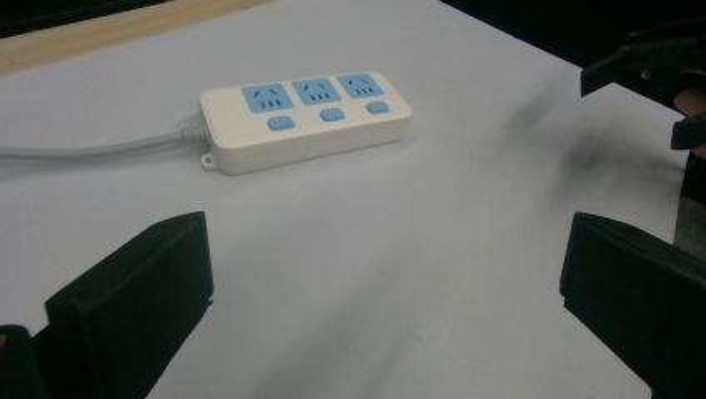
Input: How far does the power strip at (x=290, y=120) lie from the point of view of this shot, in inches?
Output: 10.7in or so.
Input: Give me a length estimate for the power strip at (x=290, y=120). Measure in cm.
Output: around 16.4cm
